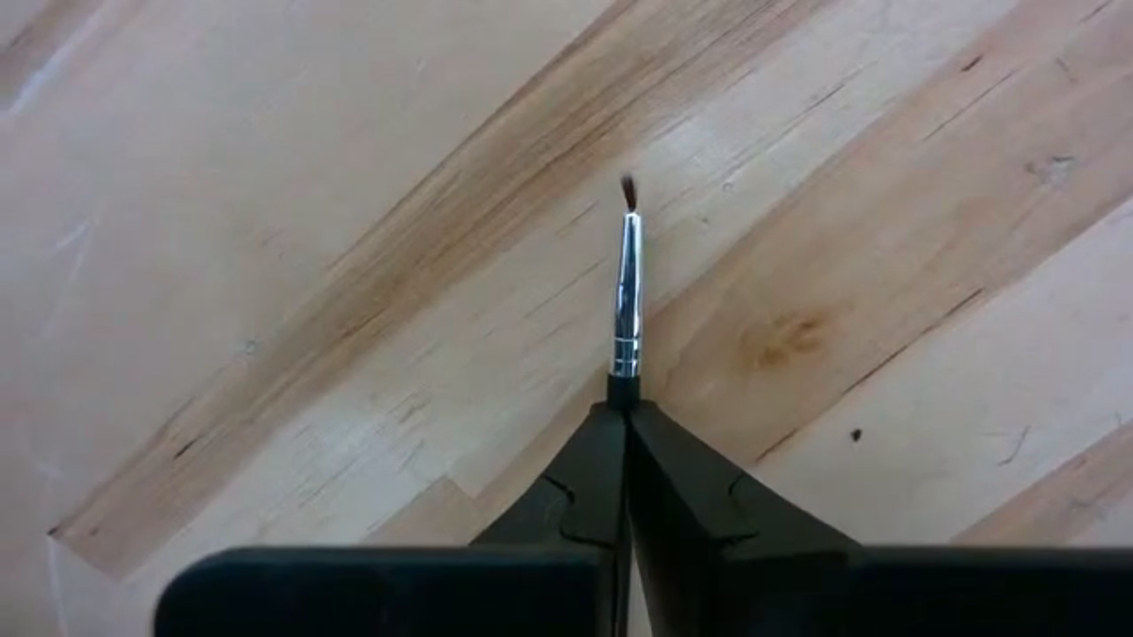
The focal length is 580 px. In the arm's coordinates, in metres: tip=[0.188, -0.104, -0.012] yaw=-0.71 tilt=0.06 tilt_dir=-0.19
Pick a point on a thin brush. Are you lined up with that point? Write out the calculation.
Thin brush: at (624, 303)
Going straight down, the gripper lands at: (621, 414)
Error right in the image ≈ 0.000 m
Error up in the image ≈ 0.023 m
Image right, in the arm's axes = (cos(yaw), sin(yaw)) = (cos(-0.71), sin(-0.71)) = (0.758, -0.652)
Image up, in the arm's axes = (-sin(yaw), cos(yaw)) = (0.652, 0.758)
Move = error right * image right + error up * image up = 0.000 * (0.758, -0.652) + 0.023 * (0.652, 0.758) = (0.015, 0.017) m
Target = tip + move = (0.188, -0.104) + (0.015, 0.017) = (0.203, -0.087) m
Length of the move = sqrt(0.015^2 + 0.017^2) = 0.023 m
Lined up (within 0.02 m)? 0.023 >= 0.02, so no
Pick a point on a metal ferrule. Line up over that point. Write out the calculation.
Metal ferrule: at (624, 361)
Going straight down, the gripper lands at: (621, 414)
Error right in the image ≈ -0.001 m
Error up in the image ≈ 0.011 m
Image right, in the arm's axes = (cos(yaw), sin(yaw)) = (cos(-0.71), sin(-0.71)) = (0.758, -0.652)
Image up, in the arm's axes = (-sin(yaw), cos(yaw)) = (0.652, 0.758)
Move = error right * image right + error up * image up = -0.001 * (0.758, -0.652) + 0.011 * (0.652, 0.758) = (0.006, 0.009) m
Target = tip + move = (0.188, -0.104) + (0.006, 0.009) = (0.194, -0.095) m
Length of the move = sqrt(0.006^2 + 0.009^2) = 0.011 m
Already lined up (within 0.02 m)? 0.011 < 0.02, so yes
